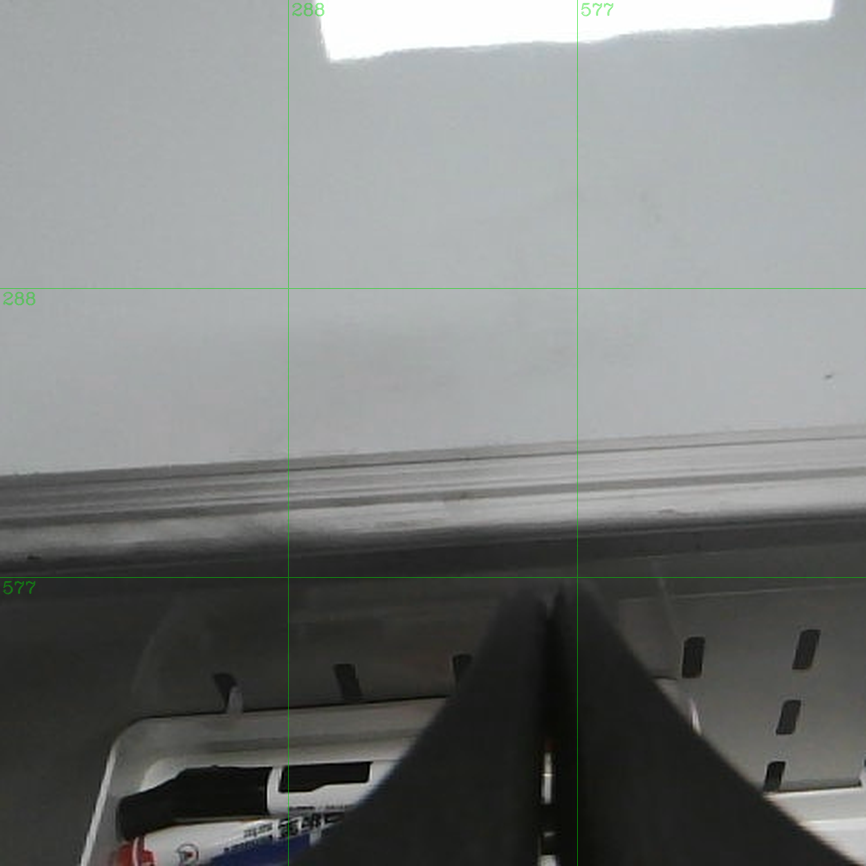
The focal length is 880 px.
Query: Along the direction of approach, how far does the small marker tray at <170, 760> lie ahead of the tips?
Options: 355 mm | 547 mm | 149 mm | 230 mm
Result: 149 mm
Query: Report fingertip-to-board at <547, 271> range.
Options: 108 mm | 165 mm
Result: 108 mm
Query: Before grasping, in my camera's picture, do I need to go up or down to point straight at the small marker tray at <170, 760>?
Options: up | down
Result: down
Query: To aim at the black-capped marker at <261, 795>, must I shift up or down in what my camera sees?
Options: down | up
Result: down
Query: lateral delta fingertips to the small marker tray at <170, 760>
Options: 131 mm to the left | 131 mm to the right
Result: 131 mm to the left
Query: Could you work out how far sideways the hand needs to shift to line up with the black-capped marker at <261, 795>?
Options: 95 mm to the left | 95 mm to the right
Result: 95 mm to the left
